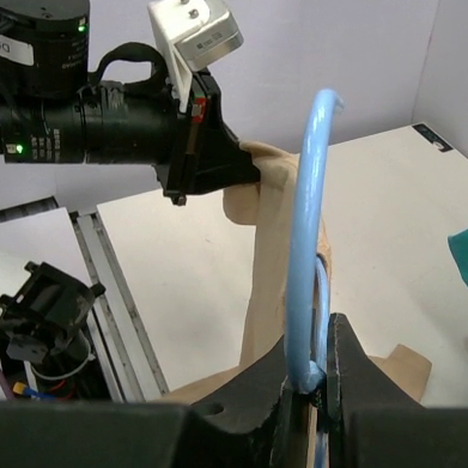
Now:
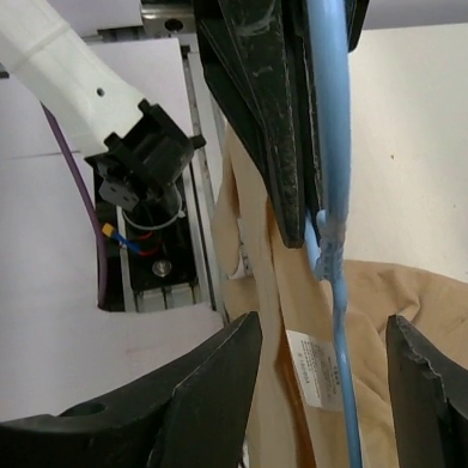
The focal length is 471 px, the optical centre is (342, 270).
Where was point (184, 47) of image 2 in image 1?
[73, 213]
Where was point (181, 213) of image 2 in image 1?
[91, 356]
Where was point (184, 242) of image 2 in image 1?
[98, 383]
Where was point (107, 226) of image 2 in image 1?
[17, 385]
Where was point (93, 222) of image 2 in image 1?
[2, 384]
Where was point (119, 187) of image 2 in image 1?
[26, 342]
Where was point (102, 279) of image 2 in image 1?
hidden
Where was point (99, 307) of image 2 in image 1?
hidden
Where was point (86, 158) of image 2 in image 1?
out of view
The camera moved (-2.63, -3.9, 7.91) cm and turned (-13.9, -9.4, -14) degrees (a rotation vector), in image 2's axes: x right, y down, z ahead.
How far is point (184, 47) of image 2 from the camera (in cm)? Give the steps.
Same point in image 1: (73, 213)
Lens distortion: small
Corrected for the turn = (73, 213) rotated by (13.9, 9.4, 14) degrees = (186, 45)
Parallax in x = 186 − 184 = 2 px, too small to triangulate
Depth ≈ 69.2 cm
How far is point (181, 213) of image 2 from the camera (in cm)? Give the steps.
Same point in image 1: (91, 356)
Lens distortion: small
Corrected for the turn = (91, 356) rotated by (13.9, 9.4, 14) degrees = (184, 190)
Parallax in y = 190 − 213 = -23 px
Pixels from centre = 190 − 270 = -80 px
Depth = (focal length × move down − pixels from centre × move ahead) ÷ parallax = (471 × (-3.9) − (-80) × 7.91) ÷ (-23) = (-1836.9 − (-632.8)) ÷ (-23) = -1204.1 ÷ (-23) = 52.4 cm
